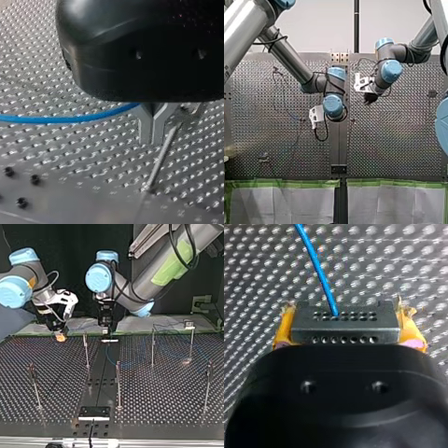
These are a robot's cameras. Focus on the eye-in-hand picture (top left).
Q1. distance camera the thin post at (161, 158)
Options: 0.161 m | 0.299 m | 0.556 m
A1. 0.299 m

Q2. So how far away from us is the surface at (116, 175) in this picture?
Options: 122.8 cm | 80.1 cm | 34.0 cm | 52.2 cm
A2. 34.0 cm

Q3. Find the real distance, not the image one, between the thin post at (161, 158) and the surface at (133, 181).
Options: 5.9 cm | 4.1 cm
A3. 5.9 cm

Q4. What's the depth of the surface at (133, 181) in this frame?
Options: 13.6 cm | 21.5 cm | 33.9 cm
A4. 33.9 cm

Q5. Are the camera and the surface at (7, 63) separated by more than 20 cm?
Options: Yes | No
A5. Yes

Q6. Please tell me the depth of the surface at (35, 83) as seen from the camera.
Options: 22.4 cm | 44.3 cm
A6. 44.3 cm

